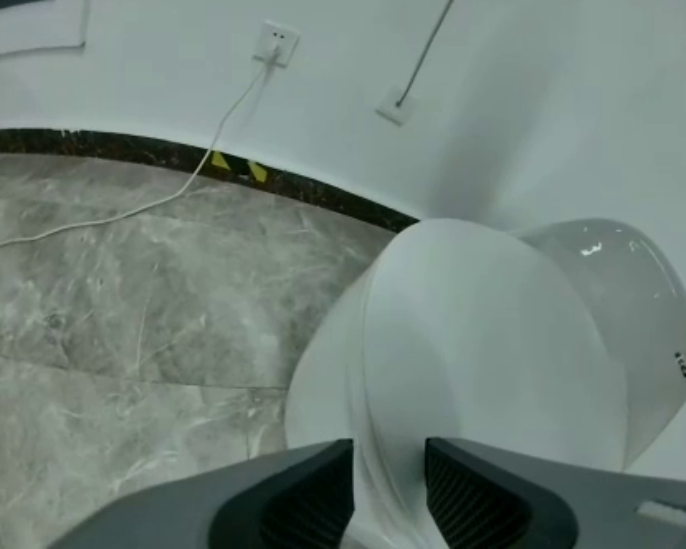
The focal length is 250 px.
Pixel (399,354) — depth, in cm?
Roughly 12.0 cm

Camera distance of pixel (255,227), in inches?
Roughly 28.3 in

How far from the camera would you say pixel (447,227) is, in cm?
Roughly 19.6 cm

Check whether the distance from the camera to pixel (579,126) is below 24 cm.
No

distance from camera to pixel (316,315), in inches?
Roughly 24.7 in

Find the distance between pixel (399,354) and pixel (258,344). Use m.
Roughly 0.469 m

